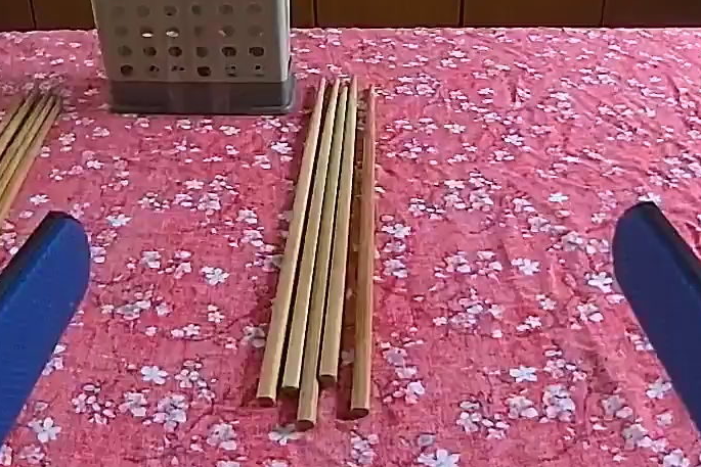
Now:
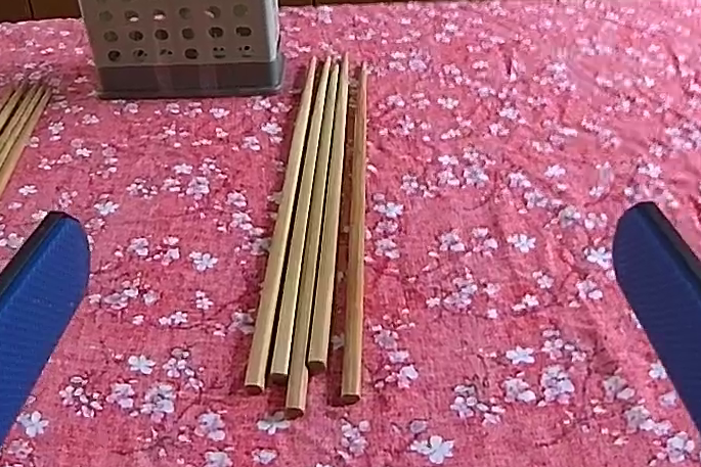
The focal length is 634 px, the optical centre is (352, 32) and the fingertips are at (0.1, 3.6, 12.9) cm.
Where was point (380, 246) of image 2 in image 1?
[389, 266]
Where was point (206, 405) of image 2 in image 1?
[218, 415]
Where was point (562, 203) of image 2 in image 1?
[565, 229]
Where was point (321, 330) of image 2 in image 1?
[332, 345]
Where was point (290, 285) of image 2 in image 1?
[300, 301]
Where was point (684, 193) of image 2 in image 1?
[682, 221]
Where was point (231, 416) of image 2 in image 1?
[243, 426]
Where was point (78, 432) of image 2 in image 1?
[90, 439]
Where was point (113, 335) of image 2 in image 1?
[125, 345]
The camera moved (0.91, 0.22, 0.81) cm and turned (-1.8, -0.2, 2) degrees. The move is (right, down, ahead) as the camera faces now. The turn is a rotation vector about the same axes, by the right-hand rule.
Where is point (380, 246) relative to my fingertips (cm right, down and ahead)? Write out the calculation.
Same point in image 1: (389, 266)
Lens distortion: too large to triangulate
Depth by eye ≈ 27.7 cm
Right of the camera ≈ 1.3 cm
Down from the camera ≈ 9.8 cm
Offset = (right, down, depth) - fingertips = (1.3, 9.8, 27.7) - (0.1, 3.6, 12.9) = (1.2, 6.2, 14.8) cm
If I closed now, would that point be between the fingertips? no
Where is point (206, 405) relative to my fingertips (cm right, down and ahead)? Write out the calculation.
Same point in image 1: (218, 415)
Lens distortion: too large to triangulate
Depth by eye ≈ 19.7 cm
Right of the camera ≈ -5.3 cm
Down from the camera ≈ 13.6 cm
Offset = (right, down, depth) - fingertips = (-5.3, 13.6, 19.7) - (0.1, 3.6, 12.9) = (-5.4, 10.0, 6.8) cm
If I closed now, would that point be between the fingertips? no
